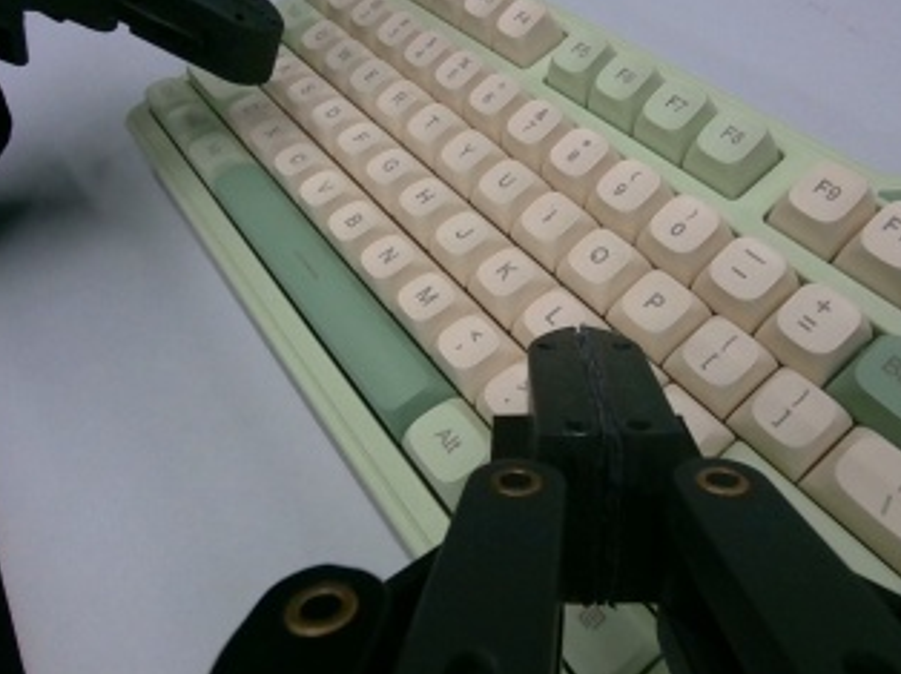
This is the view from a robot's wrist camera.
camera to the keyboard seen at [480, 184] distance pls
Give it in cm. 17.3 cm
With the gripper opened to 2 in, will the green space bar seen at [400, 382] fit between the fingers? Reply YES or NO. YES
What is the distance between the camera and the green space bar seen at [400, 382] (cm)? 14.8 cm
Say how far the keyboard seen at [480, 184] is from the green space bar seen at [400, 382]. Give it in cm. 6.2 cm
